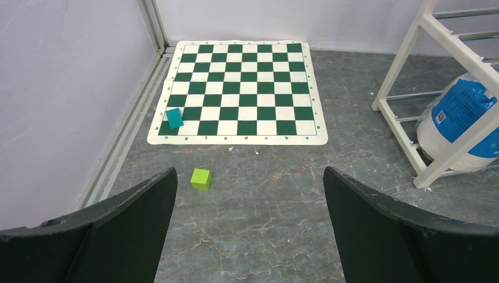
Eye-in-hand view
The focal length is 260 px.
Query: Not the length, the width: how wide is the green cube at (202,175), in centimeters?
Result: 3.0 centimeters, roughly.
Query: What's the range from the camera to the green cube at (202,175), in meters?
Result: The green cube at (202,175) sits about 0.398 meters away.
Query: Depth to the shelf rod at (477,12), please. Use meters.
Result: 0.356 meters.
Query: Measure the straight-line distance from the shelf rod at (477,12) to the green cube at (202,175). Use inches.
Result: My estimate is 18.1 inches.
